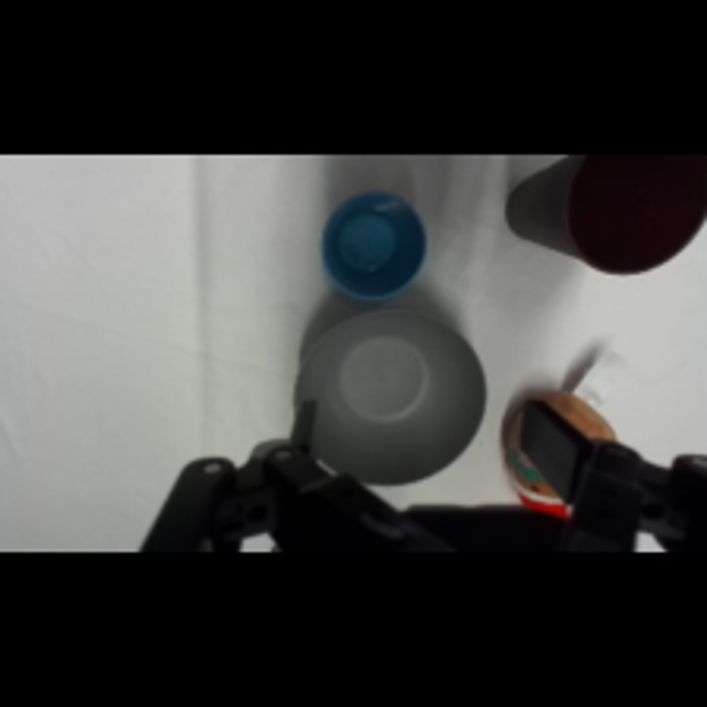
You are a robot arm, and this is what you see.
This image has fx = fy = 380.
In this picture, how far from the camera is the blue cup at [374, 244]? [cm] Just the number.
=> 36.4
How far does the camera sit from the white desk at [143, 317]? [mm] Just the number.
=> 386
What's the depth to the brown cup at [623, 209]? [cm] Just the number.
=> 29.5
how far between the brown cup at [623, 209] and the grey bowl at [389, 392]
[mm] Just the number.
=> 255
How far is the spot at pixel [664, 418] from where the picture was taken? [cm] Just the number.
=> 42.7
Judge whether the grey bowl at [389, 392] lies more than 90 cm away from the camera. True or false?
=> false
